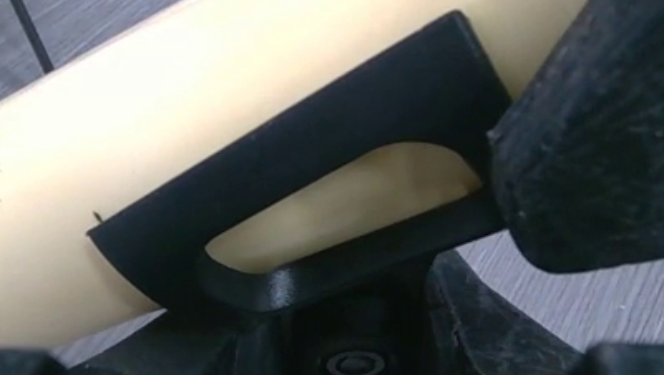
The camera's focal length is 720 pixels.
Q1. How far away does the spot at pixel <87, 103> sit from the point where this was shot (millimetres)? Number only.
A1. 75

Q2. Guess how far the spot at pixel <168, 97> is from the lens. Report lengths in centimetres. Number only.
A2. 7.1

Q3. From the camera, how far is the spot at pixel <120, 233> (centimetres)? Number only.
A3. 7.4

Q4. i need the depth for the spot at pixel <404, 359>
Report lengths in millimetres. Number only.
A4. 101

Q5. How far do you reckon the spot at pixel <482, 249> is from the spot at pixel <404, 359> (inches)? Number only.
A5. 9.0

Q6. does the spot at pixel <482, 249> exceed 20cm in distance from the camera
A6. yep

